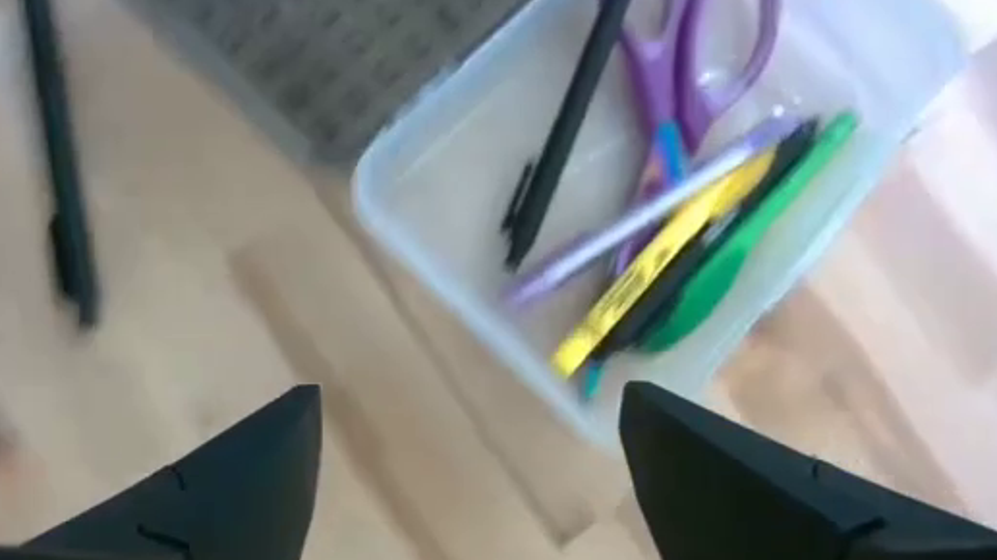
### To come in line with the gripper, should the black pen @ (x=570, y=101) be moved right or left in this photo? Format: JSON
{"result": "left"}

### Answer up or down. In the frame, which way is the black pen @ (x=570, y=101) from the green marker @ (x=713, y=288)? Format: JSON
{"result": "up"}

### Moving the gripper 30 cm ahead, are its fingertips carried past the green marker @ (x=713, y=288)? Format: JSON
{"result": true}

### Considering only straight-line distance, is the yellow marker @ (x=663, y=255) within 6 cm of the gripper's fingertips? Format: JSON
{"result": false}

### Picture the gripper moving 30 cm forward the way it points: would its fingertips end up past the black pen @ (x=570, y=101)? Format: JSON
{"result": true}

